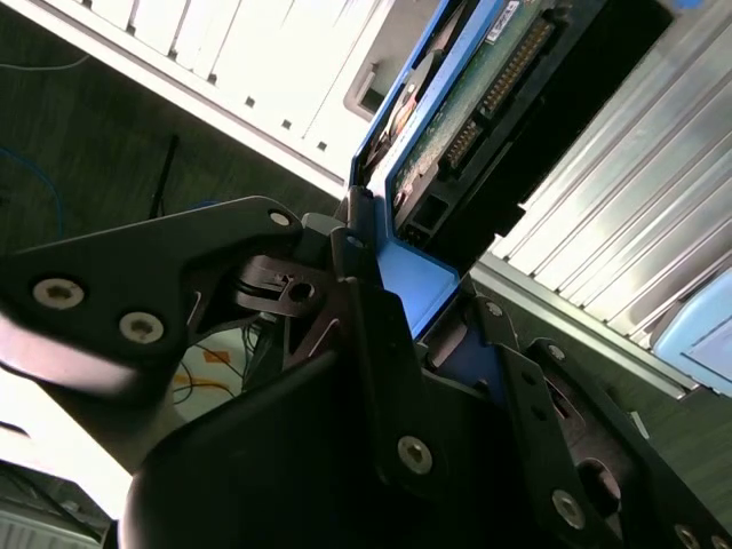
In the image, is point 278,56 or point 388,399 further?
point 278,56

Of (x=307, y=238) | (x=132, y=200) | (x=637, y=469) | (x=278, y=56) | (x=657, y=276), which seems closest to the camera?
(x=637, y=469)

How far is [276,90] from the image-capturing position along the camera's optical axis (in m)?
0.429

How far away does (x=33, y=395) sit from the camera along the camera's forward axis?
0.217ft

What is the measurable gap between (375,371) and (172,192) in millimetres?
1451

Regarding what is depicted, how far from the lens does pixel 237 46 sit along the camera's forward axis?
16.14 inches

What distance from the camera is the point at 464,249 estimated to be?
0.432 feet

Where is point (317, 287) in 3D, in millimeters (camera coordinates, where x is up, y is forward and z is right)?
(-4, 112, -12)

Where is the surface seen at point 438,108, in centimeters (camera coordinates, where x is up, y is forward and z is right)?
(5.4, 14.9, 2.4)

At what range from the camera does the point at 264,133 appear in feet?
1.488

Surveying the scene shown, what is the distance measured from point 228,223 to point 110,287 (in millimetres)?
32

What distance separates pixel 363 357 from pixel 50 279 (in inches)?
2.01

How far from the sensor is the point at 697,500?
0.091 m

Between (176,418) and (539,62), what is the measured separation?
10.7cm

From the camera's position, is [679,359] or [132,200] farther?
[132,200]

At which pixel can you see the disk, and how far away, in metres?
(480, 104), 0.115 metres

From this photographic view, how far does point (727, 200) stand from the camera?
0.461 meters

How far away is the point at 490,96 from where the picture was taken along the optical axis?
0.113m
